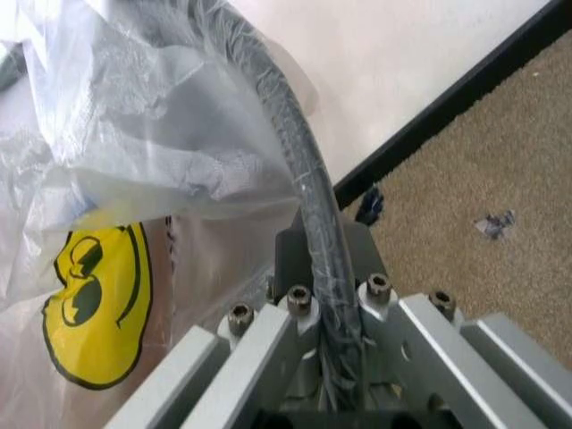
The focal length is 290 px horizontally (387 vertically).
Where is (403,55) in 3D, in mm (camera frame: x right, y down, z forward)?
(167, -169, 399)

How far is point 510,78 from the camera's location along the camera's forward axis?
0.42 m

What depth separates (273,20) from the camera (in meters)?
0.35

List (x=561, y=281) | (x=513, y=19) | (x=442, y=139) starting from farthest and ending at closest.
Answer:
(x=442, y=139)
(x=513, y=19)
(x=561, y=281)

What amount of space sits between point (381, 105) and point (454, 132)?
127 mm

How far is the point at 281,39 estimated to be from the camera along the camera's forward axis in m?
0.37

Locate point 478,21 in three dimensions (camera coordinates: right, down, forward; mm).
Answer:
(264, -199, 385)

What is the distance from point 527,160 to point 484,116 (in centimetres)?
8.1

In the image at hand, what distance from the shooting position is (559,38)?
39.9 centimetres

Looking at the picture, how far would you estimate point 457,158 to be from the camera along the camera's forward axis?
0.44m

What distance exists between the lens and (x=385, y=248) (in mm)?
479

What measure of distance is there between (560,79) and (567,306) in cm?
23.1

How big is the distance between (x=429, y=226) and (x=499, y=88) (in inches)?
7.40

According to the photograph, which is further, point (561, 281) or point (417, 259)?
point (417, 259)

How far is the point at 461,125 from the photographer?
45.3cm

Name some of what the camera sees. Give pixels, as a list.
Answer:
- bag (117, 134)

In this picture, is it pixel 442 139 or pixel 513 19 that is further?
pixel 442 139

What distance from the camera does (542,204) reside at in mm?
358
